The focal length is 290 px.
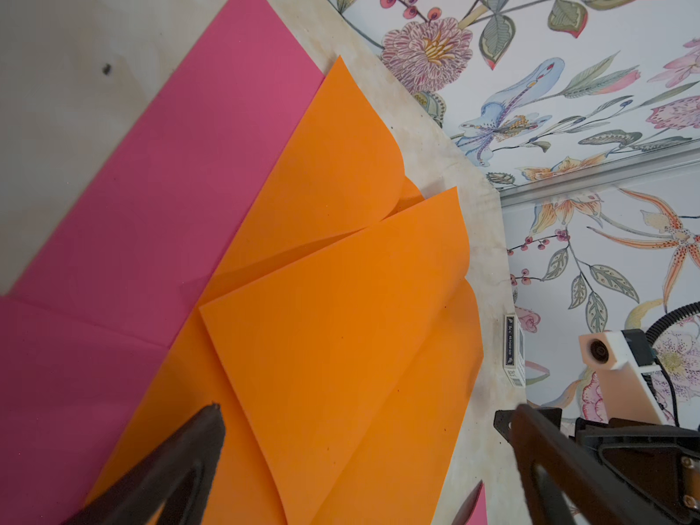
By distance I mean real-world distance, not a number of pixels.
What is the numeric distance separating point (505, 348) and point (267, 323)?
0.44m

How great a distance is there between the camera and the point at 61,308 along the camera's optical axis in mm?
85

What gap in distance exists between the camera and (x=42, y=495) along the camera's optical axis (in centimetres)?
7.9

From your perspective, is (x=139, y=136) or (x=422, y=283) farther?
(x=422, y=283)

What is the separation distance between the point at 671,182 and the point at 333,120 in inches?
25.99

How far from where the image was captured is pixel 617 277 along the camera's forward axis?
20.80 inches

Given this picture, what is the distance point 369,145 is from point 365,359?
0.14m

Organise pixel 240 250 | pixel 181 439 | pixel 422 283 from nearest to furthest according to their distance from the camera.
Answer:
1. pixel 181 439
2. pixel 240 250
3. pixel 422 283

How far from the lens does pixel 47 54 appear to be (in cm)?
8.8

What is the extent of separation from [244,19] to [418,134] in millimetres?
197

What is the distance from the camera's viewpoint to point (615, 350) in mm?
249

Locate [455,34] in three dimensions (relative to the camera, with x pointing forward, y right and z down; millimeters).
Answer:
(237, 89, -179)

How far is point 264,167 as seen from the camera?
14.2 centimetres

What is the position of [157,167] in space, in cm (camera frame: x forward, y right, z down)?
(10.7, -6.7, -3.1)

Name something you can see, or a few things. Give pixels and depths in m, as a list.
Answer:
- small white card [515,350]: 0.447 m

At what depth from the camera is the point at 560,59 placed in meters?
0.27

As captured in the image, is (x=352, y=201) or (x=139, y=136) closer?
(x=139, y=136)

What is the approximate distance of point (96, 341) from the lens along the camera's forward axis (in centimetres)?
9.0
